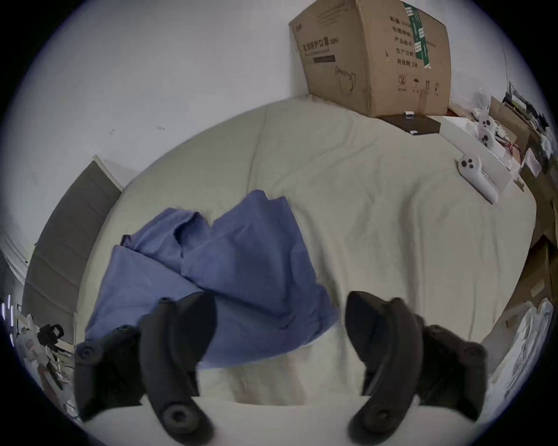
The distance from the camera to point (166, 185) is 49.2 centimetres.
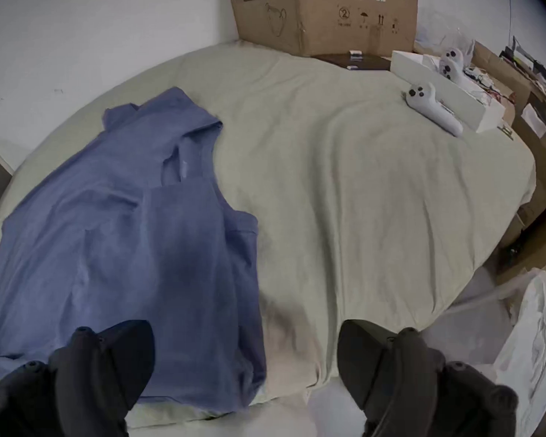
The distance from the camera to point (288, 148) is 24.0 centimetres.
